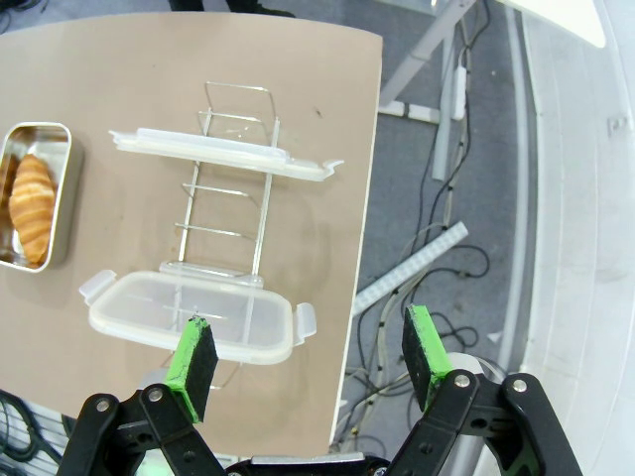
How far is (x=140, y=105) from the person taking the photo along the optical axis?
0.425 metres

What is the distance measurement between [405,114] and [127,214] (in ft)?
3.918

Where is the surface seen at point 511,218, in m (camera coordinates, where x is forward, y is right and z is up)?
(1.390, 0.812, 0.103)

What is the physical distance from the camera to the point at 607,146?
0.940 meters

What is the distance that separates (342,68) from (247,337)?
362mm

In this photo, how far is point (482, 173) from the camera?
1.395 metres

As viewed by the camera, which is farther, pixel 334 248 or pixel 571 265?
pixel 571 265

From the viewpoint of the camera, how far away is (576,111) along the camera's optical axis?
1.099 m

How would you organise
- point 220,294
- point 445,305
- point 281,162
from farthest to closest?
1. point 445,305
2. point 220,294
3. point 281,162

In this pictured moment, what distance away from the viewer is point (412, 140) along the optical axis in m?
1.359

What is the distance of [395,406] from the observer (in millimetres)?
1295

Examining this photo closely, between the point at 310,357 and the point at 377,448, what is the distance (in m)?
1.128

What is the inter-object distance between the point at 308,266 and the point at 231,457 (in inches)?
10.71

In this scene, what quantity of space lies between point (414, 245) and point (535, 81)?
39.87 inches

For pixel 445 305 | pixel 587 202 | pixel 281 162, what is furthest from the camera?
pixel 445 305

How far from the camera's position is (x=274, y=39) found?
0.445 m

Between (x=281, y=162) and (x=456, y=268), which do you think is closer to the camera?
(x=281, y=162)

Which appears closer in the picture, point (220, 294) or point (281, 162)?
point (281, 162)

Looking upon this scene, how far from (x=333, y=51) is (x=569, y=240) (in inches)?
46.95

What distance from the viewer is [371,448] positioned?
1.274m

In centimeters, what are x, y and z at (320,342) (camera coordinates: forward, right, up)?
(42.1, 0.0, -12.0)

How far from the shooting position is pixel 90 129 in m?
0.418

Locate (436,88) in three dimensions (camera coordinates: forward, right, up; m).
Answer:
(1.390, 0.491, 0.659)
